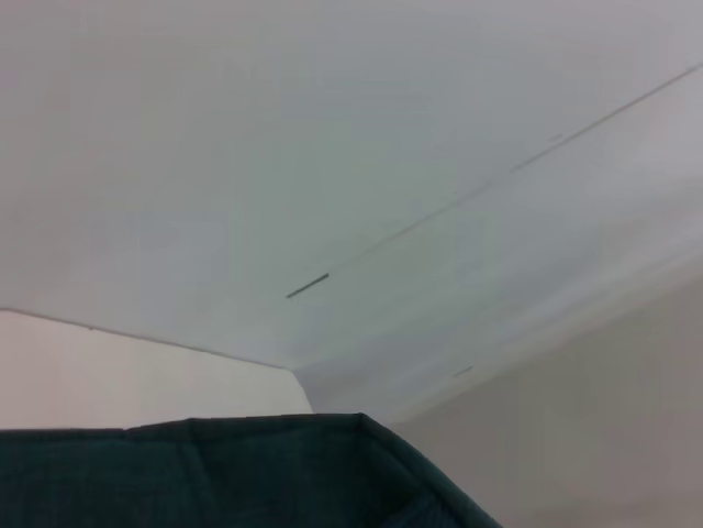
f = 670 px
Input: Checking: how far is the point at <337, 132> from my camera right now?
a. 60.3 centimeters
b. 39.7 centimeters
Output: b.
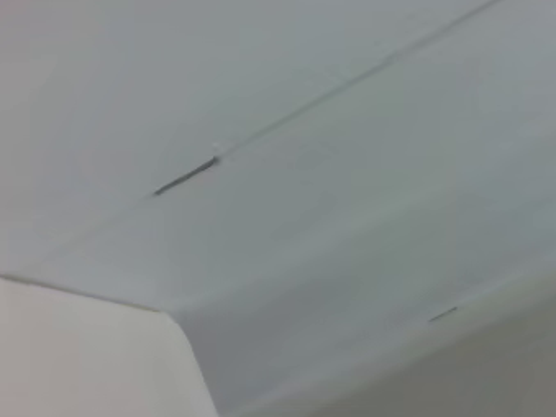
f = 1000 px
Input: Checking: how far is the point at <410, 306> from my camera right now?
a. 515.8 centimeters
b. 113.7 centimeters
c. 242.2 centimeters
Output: b.
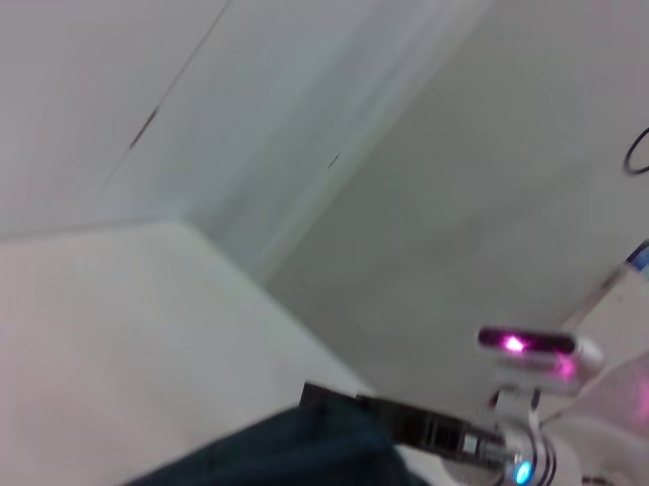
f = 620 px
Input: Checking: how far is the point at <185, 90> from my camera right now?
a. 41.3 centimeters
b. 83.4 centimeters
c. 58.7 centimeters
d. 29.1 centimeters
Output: c.
